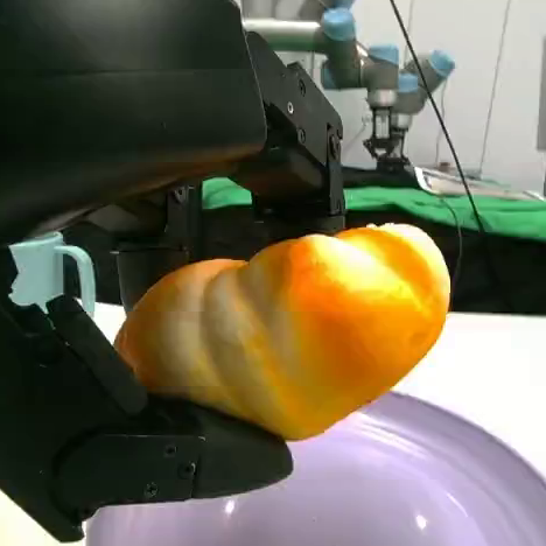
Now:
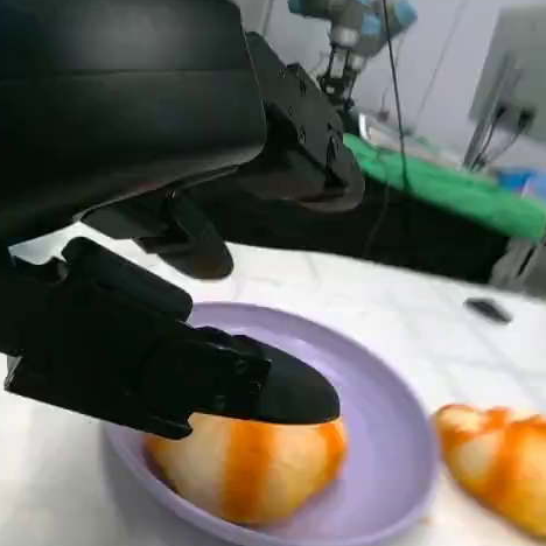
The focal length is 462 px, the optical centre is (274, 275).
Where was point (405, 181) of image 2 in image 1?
[478, 220]
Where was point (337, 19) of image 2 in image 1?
[371, 83]
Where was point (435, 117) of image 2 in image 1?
[501, 158]
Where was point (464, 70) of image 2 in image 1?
[520, 105]
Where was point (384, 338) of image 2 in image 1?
[486, 398]
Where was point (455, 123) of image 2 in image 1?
[524, 159]
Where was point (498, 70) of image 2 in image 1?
out of view
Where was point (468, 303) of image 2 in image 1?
out of view
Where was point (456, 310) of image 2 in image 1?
out of view
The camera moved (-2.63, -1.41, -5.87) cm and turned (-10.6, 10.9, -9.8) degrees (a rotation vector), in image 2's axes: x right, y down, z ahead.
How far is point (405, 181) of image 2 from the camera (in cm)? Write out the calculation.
Match in image 1: (478, 220)
Lens distortion: small
Without the rotation = (478, 220) rotated by (10.6, -10.9, 9.8) degrees = (398, 165)
Shift in y = 165 − 181 = -16 px
Pixels from centre = 165 − 275 = -110 px
Depth = (focal length × move down − pixels from centre × move ahead) ÷ shift = (462 × (-1.41) − (-110) × (-5.87)) ÷ (-16) = (-651.42 − 645.7) ÷ (-16) = -1297.12 ÷ (-16) = 81.1 cm
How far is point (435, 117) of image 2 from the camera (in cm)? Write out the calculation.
Match in image 1: (501, 158)
Lens distortion: small
Without the rotation = (501, 158) rotated by (10.6, -10.9, 9.8) degrees = (433, 108)
Shift in y = 108 − 117 = -9 px, too small to triangulate
Depth by eye ≈ 210.2 cm
